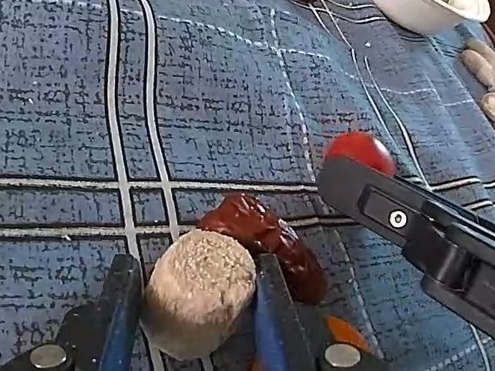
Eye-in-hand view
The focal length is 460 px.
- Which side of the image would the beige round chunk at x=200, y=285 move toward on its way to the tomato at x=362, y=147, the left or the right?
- Right
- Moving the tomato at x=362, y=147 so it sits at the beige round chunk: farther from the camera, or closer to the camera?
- Closer
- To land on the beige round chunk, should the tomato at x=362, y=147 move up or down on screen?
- Down
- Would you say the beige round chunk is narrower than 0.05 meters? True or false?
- True
